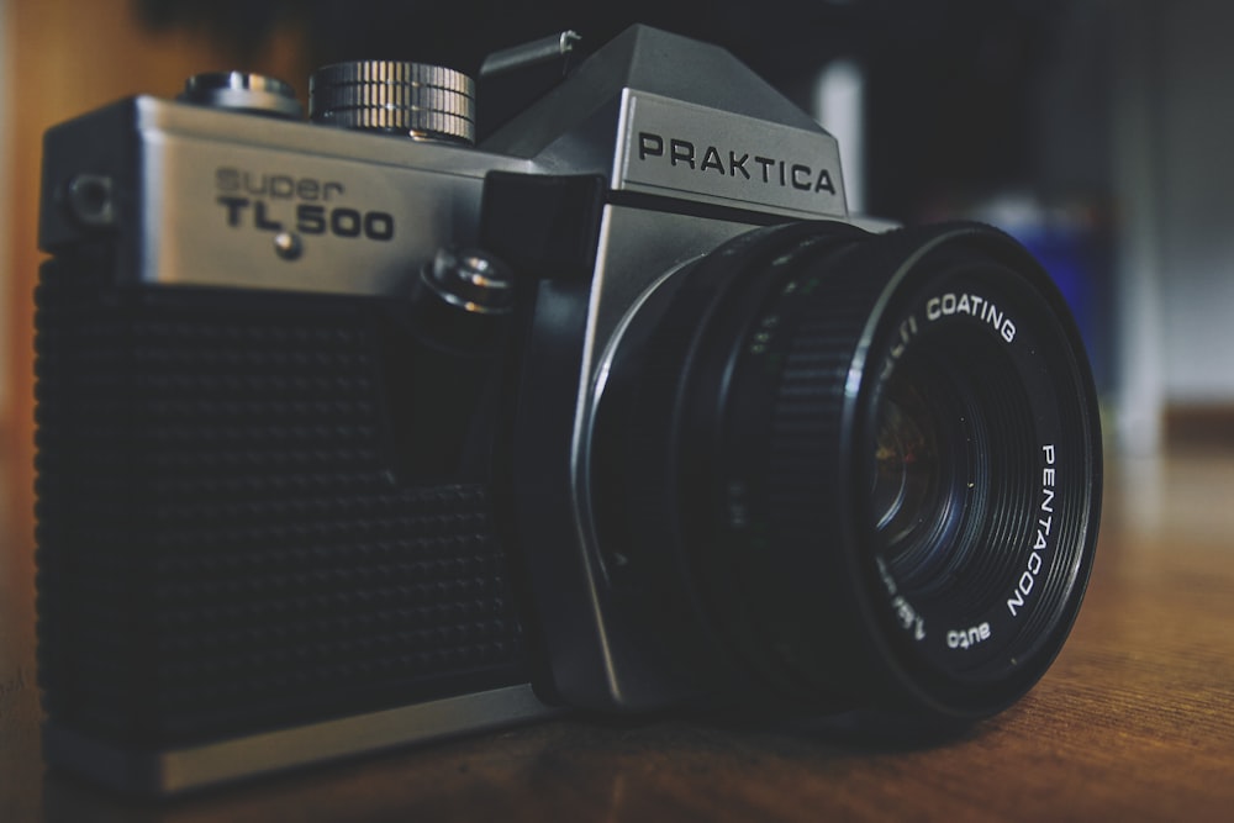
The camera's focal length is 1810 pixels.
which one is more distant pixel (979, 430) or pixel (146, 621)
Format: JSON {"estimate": "pixel (979, 430)"}
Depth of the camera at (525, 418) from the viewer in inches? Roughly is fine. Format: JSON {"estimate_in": 9}
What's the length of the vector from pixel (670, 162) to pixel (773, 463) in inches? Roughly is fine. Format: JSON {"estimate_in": 2}
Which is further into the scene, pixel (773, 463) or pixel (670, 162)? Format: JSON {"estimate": "pixel (670, 162)"}
